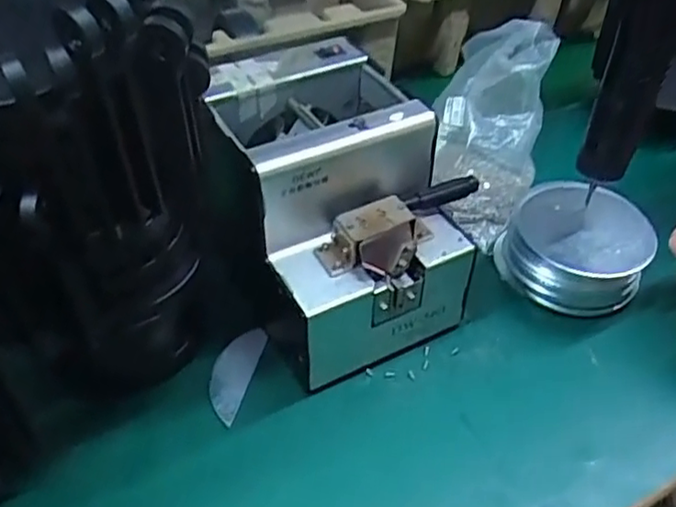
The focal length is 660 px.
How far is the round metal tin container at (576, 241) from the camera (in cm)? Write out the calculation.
Edges: (510, 218), (639, 289)
Actual size ≈ 11.1 cm
Size in pixels = sqrt((639 - 510)^2 + (289 - 218)^2) = 147 px
Distance from the camera = focal length * actual size / size in pixels = 660 * 11.1 / 147 = 49.8 cm
